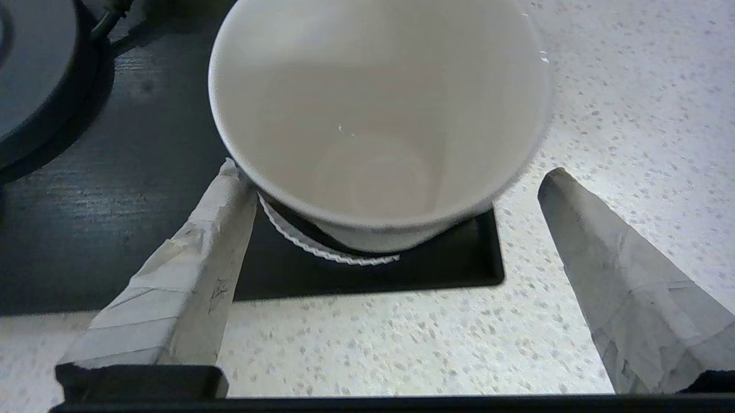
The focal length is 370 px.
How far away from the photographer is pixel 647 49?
21.7 centimetres

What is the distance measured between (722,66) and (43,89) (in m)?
0.381

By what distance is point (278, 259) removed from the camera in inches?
7.11

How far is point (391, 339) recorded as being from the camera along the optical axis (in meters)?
0.170

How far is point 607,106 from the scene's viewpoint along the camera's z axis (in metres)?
0.205

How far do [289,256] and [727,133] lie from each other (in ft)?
0.818

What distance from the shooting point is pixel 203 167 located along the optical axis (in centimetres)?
19.3

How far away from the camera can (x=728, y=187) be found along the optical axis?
0.637ft

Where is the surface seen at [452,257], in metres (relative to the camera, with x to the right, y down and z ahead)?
(0.042, 0.024, 0.182)

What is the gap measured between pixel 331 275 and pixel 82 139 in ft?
0.510

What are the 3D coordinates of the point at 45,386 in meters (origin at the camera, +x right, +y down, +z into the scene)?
(-0.147, 0.081, 0.166)

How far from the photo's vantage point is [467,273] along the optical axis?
181mm

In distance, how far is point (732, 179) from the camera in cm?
19.5

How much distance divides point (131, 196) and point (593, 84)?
261 millimetres

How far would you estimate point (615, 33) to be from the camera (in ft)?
0.720

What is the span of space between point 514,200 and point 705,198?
0.336 ft

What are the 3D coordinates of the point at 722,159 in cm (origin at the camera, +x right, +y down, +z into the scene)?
(19.4, -2.7, 19.8)

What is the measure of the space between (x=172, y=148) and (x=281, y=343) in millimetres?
117
